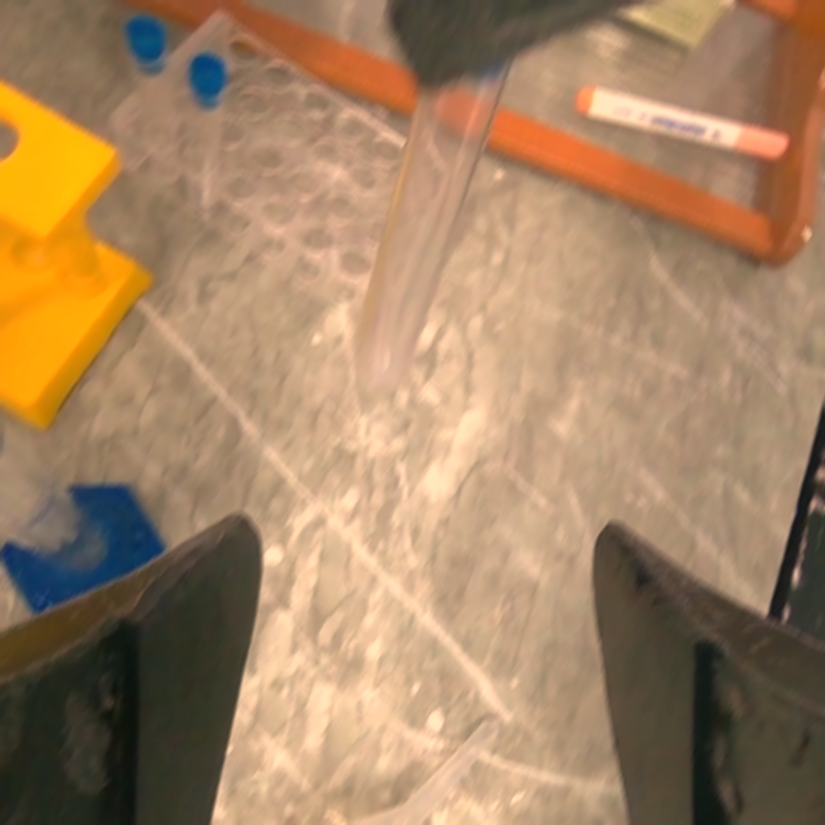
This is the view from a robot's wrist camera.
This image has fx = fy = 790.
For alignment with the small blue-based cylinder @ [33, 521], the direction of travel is left.
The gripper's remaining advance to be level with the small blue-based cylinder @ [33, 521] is 0.026m.
